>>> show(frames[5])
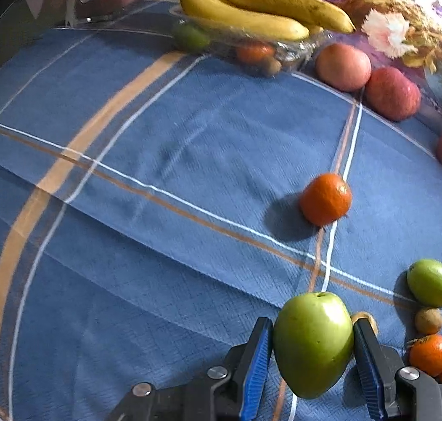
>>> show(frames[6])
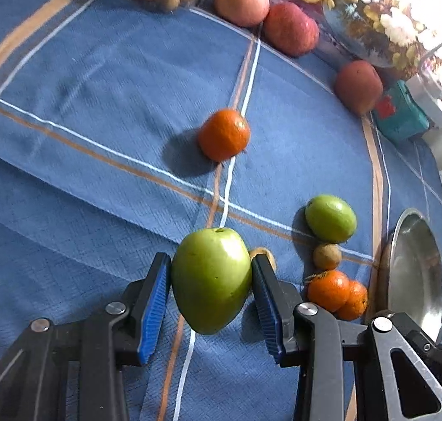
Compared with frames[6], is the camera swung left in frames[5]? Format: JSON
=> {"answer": "yes"}
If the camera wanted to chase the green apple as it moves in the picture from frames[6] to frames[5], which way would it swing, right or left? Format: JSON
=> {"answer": "right"}
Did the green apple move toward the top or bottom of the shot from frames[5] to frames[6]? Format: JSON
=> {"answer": "top"}
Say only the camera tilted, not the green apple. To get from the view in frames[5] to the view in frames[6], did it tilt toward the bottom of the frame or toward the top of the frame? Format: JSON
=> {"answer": "toward the bottom of the frame"}
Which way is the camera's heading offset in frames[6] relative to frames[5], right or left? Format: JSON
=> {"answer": "right"}
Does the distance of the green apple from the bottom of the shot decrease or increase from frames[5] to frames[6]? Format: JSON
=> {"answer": "increase"}
